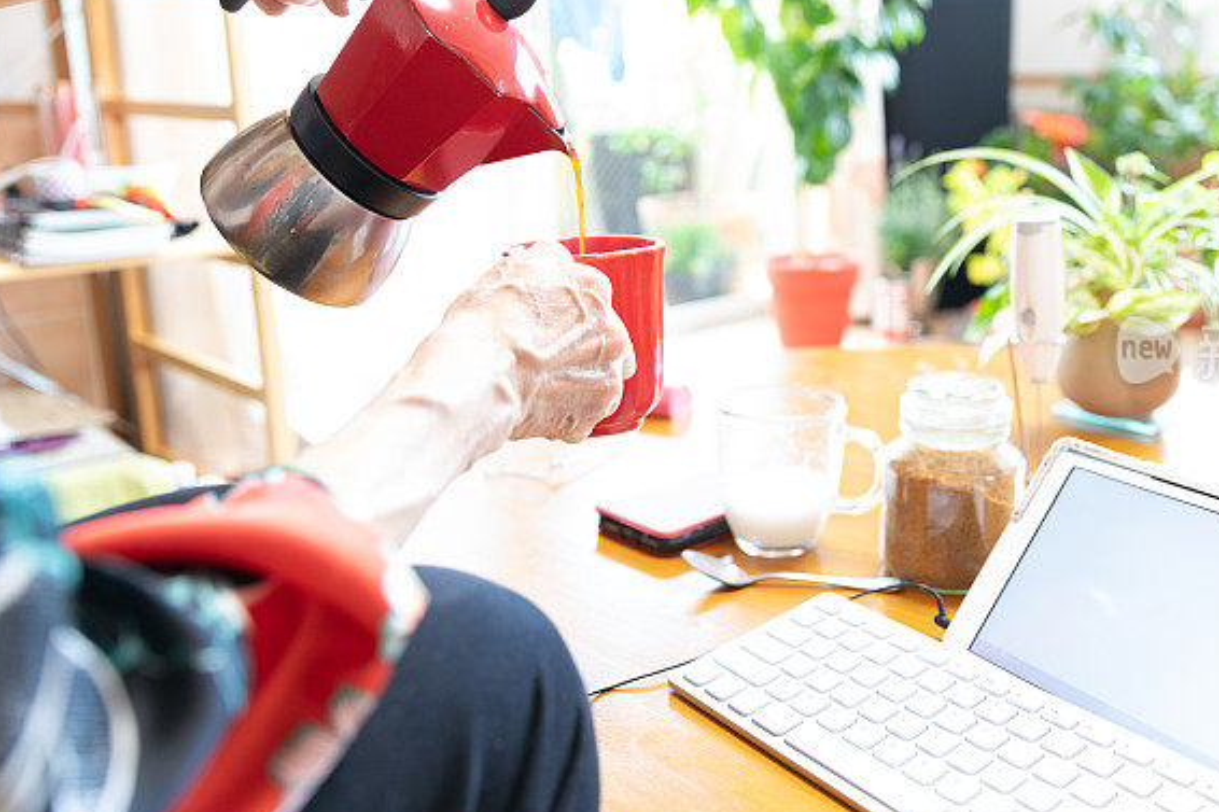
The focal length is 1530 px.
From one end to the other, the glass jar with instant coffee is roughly 10.8 cm.
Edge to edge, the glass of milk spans 9.2 cm.
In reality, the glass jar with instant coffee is 6.8 cm wide.
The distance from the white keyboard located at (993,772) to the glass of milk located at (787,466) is 24.7 cm.
